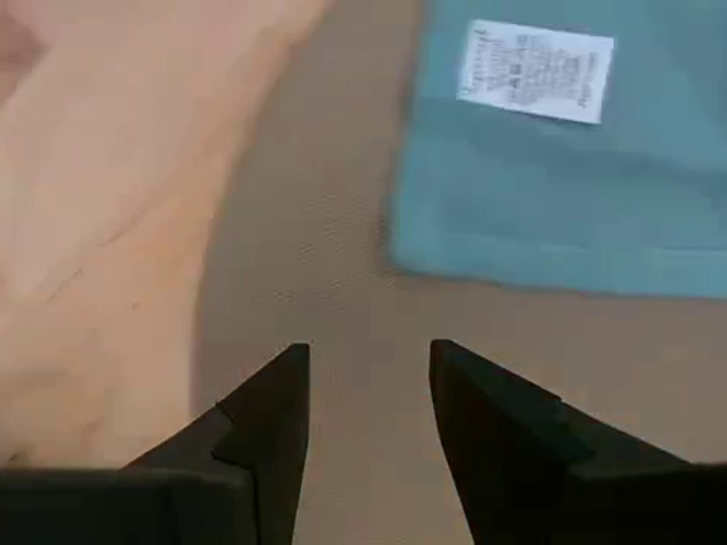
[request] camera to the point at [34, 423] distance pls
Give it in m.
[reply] 0.155 m
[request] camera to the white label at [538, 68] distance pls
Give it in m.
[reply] 0.151 m
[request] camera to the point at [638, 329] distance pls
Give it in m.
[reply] 0.165 m
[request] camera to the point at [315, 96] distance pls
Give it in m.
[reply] 0.148 m
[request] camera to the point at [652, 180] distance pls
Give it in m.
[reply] 0.158 m
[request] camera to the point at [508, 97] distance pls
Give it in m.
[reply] 0.152 m
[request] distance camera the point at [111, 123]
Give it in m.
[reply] 0.144 m
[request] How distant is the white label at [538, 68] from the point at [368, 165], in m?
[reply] 0.058 m
